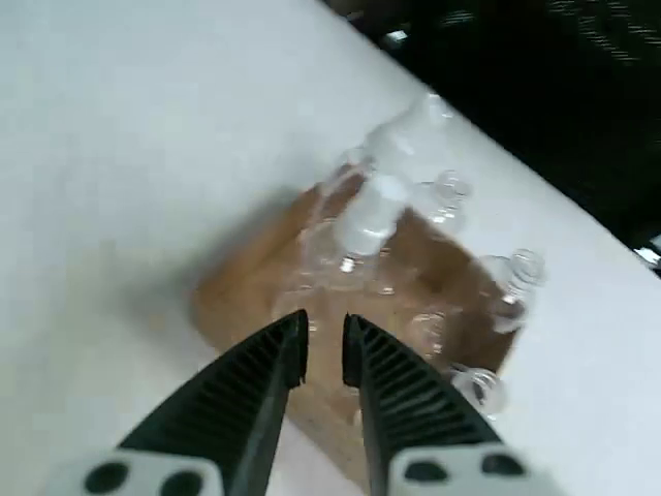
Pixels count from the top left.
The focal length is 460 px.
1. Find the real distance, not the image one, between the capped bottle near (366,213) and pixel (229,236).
Just about 15.3 cm.
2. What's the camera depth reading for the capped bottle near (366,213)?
Maybe 20.6 cm.
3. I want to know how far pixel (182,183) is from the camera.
I'd say 34.0 cm.
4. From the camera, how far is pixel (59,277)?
It's about 27.9 cm away.
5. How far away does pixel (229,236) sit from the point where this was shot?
It's 33.0 cm away.
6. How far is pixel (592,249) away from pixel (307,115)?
Close to 30.2 cm.
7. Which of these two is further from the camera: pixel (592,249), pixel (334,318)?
Pixel (592,249), it's more distant.
